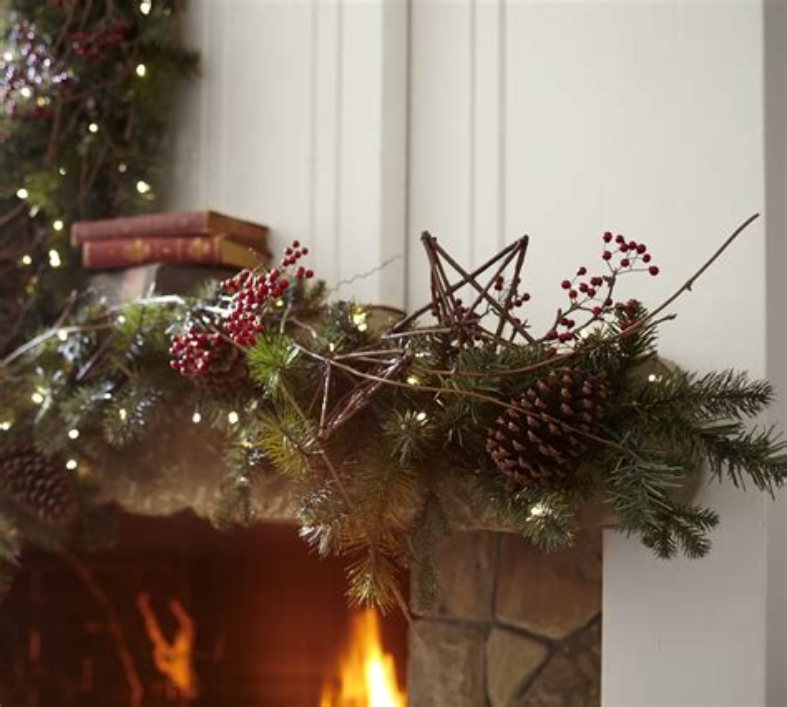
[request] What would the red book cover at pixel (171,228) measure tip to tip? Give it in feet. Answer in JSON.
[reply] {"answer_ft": 0.7}
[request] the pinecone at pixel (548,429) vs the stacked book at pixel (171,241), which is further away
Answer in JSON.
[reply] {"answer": "stacked book"}
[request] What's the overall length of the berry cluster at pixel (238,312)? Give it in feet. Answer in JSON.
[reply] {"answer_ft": 0.5}
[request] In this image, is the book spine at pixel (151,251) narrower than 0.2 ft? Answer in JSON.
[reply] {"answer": true}
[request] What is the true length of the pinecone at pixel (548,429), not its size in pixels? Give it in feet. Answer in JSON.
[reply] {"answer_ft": 0.4}
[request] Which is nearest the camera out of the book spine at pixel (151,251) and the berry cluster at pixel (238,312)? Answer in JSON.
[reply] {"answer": "berry cluster"}
